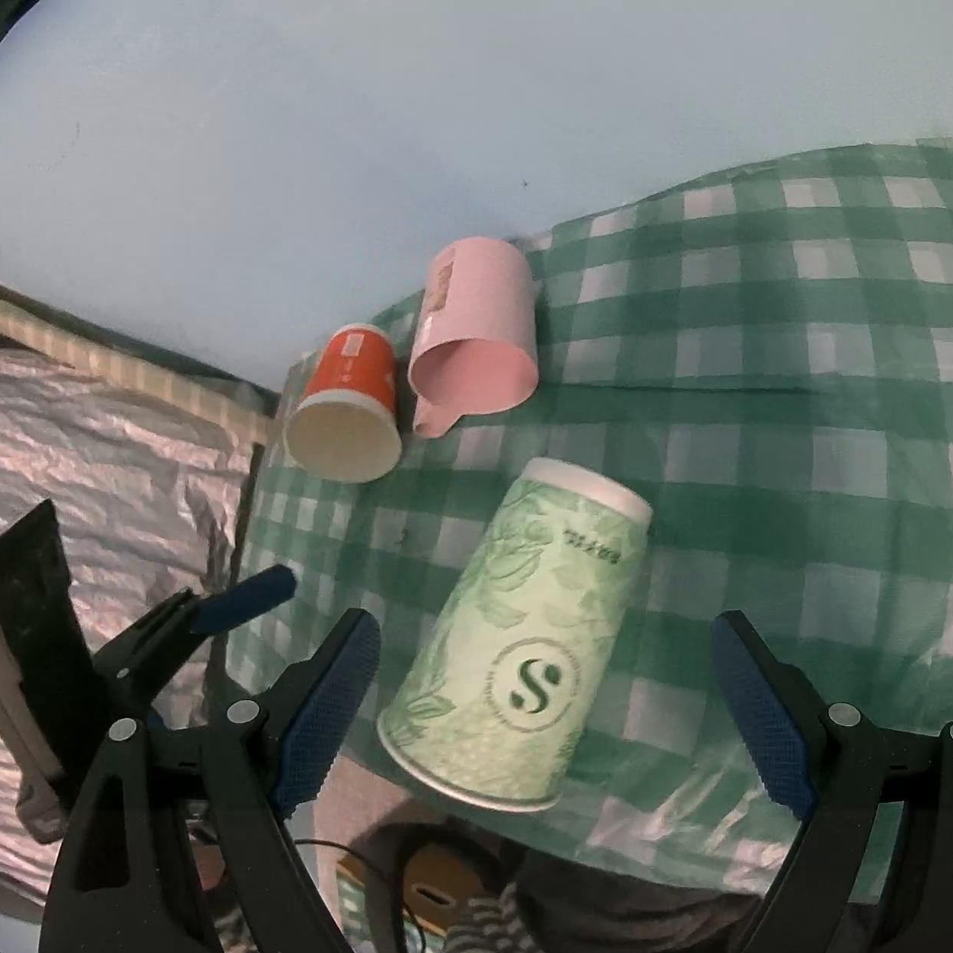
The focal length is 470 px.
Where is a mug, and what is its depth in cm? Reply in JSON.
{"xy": [479, 335], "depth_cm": 22.9}
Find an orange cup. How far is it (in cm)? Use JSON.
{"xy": [346, 403], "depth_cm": 28.2}
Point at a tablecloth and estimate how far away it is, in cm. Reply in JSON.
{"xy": [868, 457], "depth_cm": 16.6}
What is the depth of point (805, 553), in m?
0.173
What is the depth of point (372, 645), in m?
0.109
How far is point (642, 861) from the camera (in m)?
0.166
